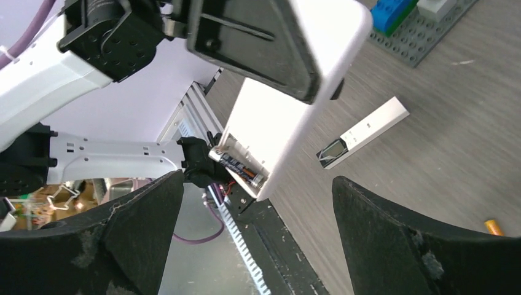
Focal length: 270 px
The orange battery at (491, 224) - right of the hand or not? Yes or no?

Yes

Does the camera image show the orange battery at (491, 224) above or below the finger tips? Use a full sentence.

In the camera image, the orange battery at (491, 224) is below the finger tips.

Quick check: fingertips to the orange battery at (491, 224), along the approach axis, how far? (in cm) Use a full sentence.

Ignoring sideways offset, the orange battery at (491, 224) is ahead of the fingertips along the gripper's axis by 4.6 cm.

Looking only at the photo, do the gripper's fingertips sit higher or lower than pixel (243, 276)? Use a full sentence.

In the photo, the gripper's fingertips appear higher than pixel (243, 276).

